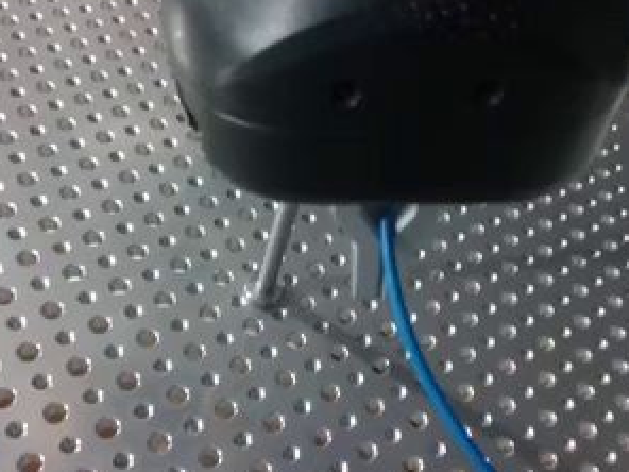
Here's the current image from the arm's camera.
Along the optical axis, pixel column 11, row 47 is offset behind pixel column 39, row 377 by 3.9 in.
The estimated depth of pixel column 572, row 215 from the camera is 14.8 in.
The slim upright metal post at column 275, row 256 sits 10.7 in from the camera.
